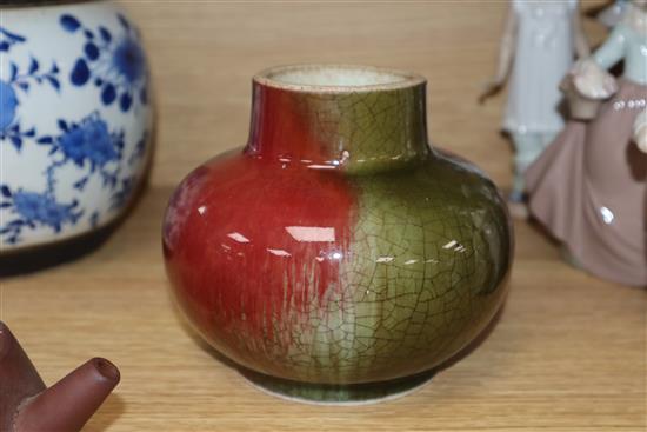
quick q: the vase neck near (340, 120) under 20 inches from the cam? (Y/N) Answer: N
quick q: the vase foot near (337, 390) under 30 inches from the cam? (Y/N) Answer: Y
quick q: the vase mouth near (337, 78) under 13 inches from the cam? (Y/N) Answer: N
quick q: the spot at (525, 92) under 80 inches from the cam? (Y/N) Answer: Y
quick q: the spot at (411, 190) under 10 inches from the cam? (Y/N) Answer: N
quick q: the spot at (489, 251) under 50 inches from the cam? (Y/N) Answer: Y
